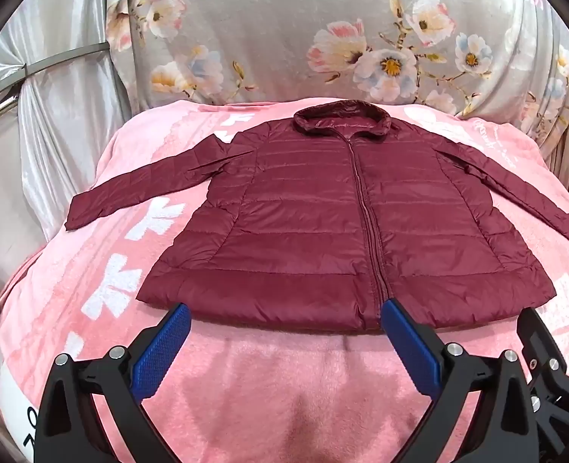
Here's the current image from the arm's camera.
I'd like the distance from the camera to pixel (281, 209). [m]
approx. 0.301 m

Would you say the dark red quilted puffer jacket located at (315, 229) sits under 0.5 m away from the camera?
yes

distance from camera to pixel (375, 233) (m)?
approx. 0.249 m

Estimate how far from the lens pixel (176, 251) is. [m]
approx. 0.263 m

